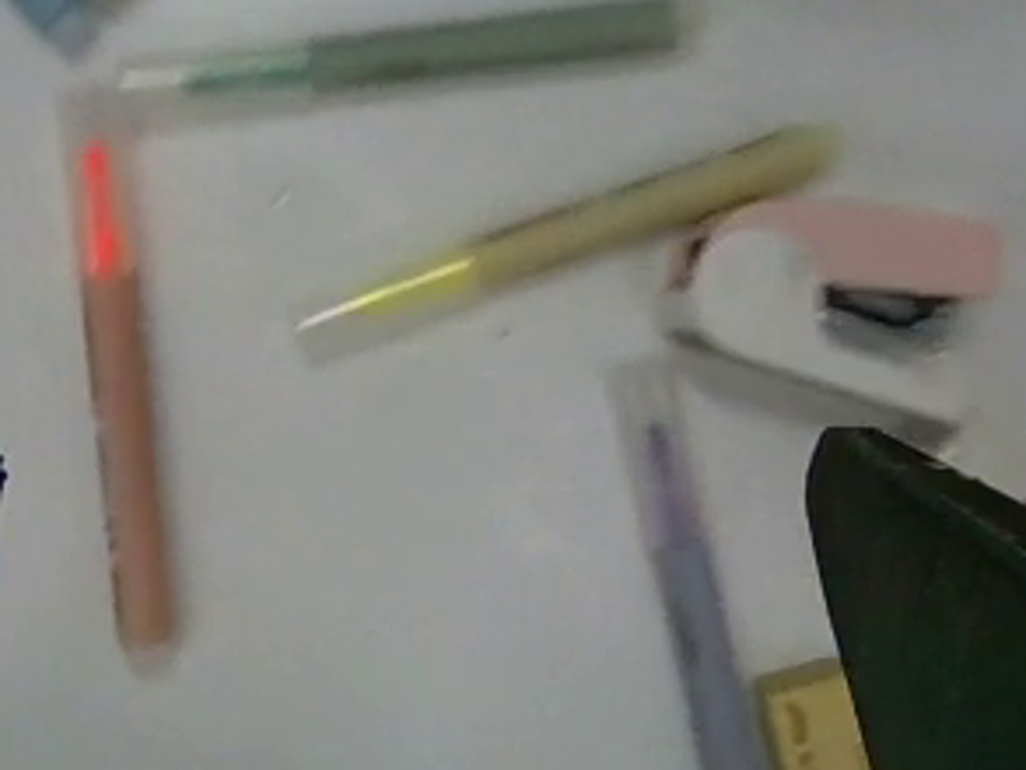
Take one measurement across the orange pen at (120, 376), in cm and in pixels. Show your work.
True size ~ 11.9 cm
Opposite edges: (91, 92), (150, 666)
Size in pixels = sqrt((150 - 91)**2 + (666 - 92)**2) = 577 px
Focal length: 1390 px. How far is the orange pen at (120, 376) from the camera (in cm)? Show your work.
Depth = focal length * true size / size in pixels = 1390 * 11.9 / 577 = 28.7 cm
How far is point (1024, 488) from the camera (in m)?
0.29
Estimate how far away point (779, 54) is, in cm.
29.6
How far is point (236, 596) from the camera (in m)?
0.29
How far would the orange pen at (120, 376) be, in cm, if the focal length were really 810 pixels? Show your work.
Depth = focal length * true size / size in pixels = 810 * 11.9 / 577 = 16.7 cm
